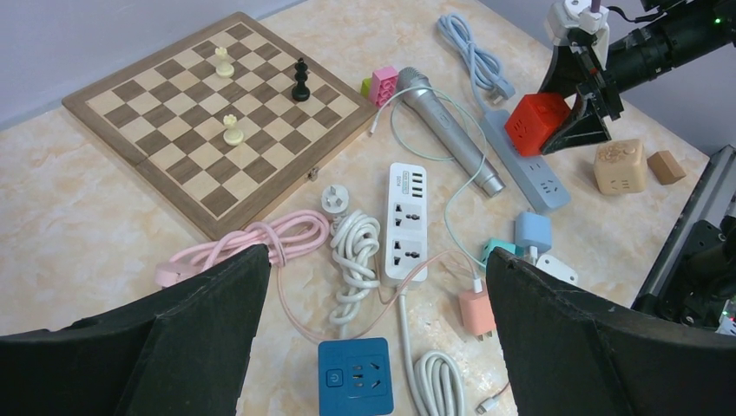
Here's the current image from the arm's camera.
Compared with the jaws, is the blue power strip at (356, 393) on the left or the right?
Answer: left
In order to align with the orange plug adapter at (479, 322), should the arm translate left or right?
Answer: right
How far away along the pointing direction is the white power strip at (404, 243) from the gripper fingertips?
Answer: about 17.0 centimetres
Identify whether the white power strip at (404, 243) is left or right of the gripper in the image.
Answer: right
